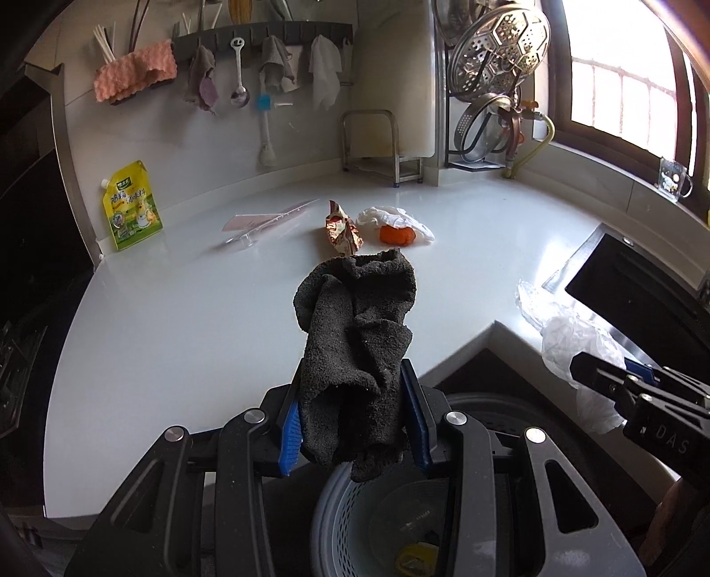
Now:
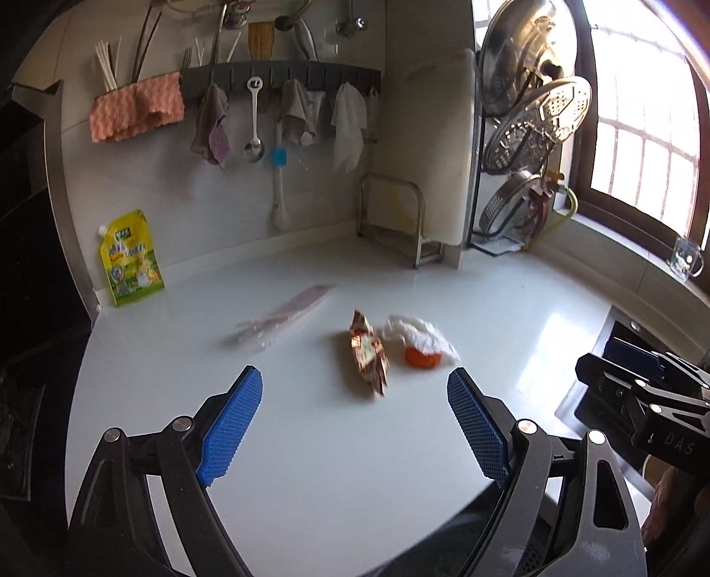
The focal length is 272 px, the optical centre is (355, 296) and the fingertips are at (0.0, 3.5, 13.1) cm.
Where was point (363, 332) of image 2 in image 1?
[338, 218]
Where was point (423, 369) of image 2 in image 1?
[396, 246]
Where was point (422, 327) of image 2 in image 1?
[394, 211]
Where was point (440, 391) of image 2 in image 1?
[414, 260]
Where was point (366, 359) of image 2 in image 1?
[338, 232]
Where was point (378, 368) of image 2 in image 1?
[349, 237]
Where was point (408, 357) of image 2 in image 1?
[381, 237]
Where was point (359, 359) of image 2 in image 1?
[332, 236]
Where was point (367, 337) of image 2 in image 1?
[342, 222]
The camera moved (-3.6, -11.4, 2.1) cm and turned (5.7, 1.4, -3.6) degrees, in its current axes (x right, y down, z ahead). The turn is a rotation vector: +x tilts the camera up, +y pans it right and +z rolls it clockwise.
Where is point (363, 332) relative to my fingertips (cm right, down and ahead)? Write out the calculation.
In image 1: (338, 218)
Lens distortion: small
Without the rotation = (338, 218) rotated by (-5.7, -1.4, 3.6) degrees = (336, 245)
Parallax in y = 245 - 332 = -87 px
Pixels from centre = 245 - 296 = -51 px
Depth = (focal length × move down - pixels from centre × move ahead) / parallax = (272 × (-11.4) - (-51) × 2.1) / (-87) = (-3100.8 - (-107.1)) / (-87) = -2993.7 / (-87) = 34.4 cm
Right of the camera = (x - centre x) × depth / focal length = (363 - 355) × 34.4 / 272 = 1.0 cm
Down from the camera = (y - centre y) × depth / focal length = (332 - 296) × 34.4 / 272 = 4.6 cm
From the fingertips = (right, down, depth) - fingertips = (1.0, 4.6, 34.4) - (0.0, 3.5, 13.1) = (1.0, 1.1, 21.3) cm
Is that point where the fingertips would close? no
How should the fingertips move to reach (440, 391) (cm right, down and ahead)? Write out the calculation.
In image 1: (414, 260)
Lens distortion: too large to triangulate
Depth ≈ 28.9 cm
Right of the camera ≈ 9.8 cm
Down from the camera ≈ 10.9 cm
From the fingertips = (right, down, depth) - fingertips = (9.8, 10.9, 28.9) - (0.0, 3.5, 13.1) = (9.8, 7.4, 15.8) cm
Is that point where the fingertips would close? no
